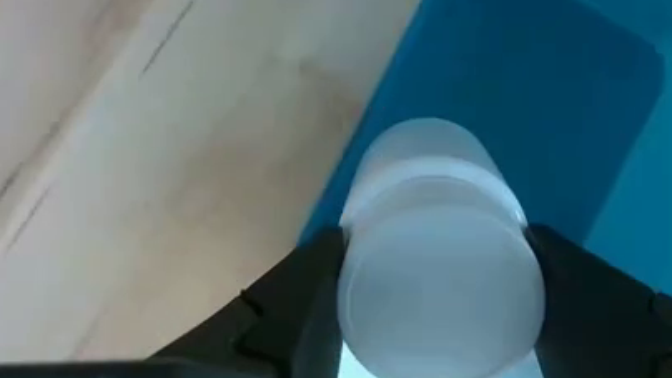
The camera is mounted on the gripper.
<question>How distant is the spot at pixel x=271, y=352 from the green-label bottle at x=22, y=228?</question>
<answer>I can't tell, because I don't see any green-label bottle.</answer>
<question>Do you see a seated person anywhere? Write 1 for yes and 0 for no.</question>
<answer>0</answer>
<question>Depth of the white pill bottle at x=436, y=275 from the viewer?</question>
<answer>3.4 in</answer>
